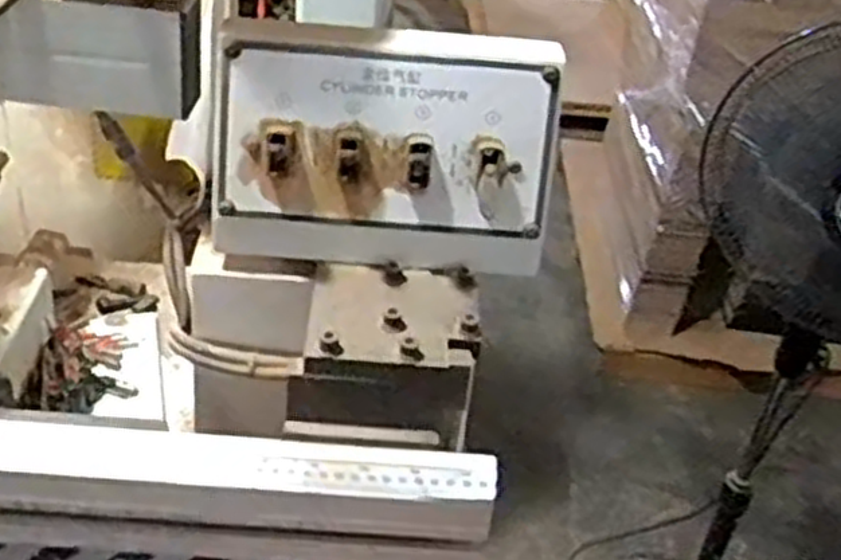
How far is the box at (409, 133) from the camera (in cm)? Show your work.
Edge pixels: (212, 146), (557, 146)
Physical size ≈ 23.7 cm
Size in the image = 557 − 212 = 345 px
Focal length ≈ 960 px
Depth = focal length × physical size ÷ size in the image = 960 × 23.7 ÷ 345 = 65.9 cm
